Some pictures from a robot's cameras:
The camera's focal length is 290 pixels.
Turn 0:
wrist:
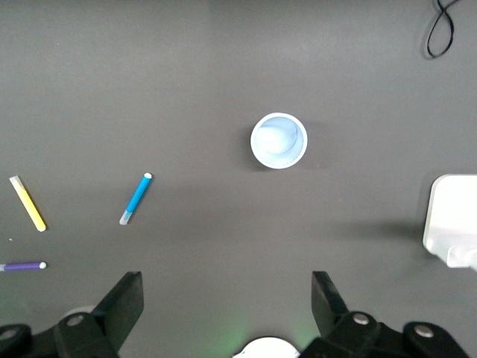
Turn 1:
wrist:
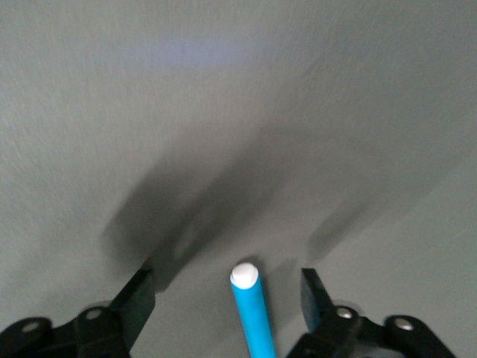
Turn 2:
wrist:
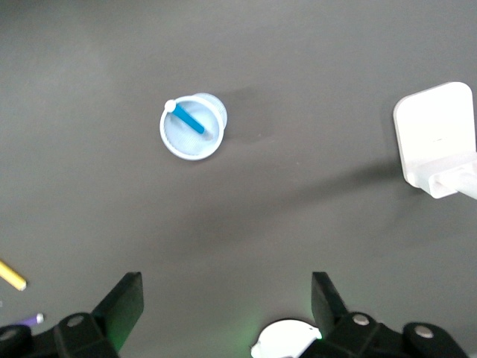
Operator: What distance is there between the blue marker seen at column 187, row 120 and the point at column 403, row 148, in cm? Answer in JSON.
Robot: {"value_cm": 36.7}
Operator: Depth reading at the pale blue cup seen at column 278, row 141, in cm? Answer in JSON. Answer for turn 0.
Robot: {"value_cm": 55.6}
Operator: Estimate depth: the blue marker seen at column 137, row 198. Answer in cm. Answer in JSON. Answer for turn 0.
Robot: {"value_cm": 60.8}
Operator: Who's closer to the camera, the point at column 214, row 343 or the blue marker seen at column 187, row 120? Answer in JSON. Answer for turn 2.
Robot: {"value": "blue marker seen at column 187, row 120"}
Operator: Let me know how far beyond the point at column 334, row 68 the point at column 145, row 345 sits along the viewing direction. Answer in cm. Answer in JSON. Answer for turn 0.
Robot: {"value_cm": 21.0}
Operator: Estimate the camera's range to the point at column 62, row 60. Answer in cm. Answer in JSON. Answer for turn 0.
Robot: {"value_cm": 55.0}
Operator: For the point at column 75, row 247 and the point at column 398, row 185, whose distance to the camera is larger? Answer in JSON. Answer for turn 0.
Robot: {"value": "point at column 75, row 247"}
